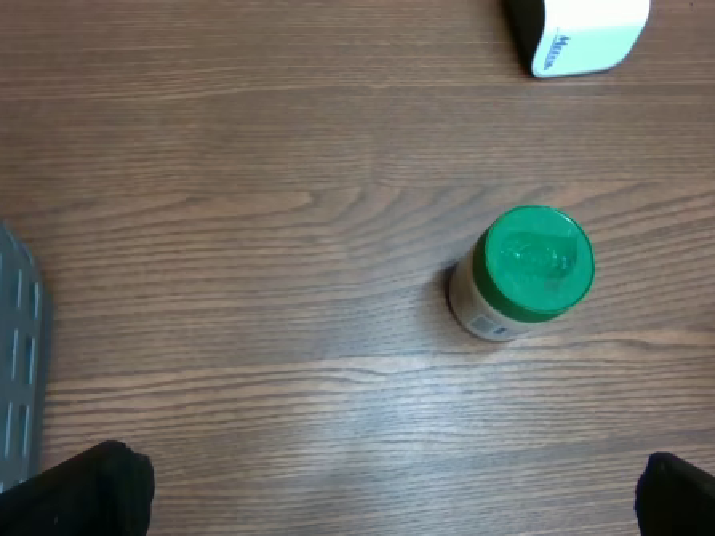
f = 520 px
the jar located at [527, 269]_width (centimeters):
6.0
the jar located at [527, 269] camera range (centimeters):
28.7
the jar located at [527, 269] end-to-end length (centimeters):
9.5
